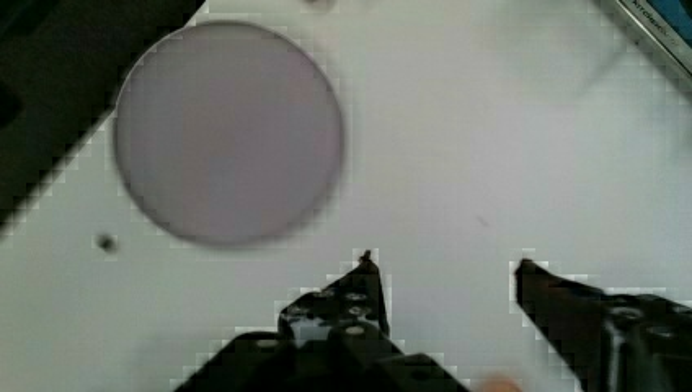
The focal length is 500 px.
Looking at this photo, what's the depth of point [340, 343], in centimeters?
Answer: 10 cm
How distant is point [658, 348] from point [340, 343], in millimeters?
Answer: 71 mm
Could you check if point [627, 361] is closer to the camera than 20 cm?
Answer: yes
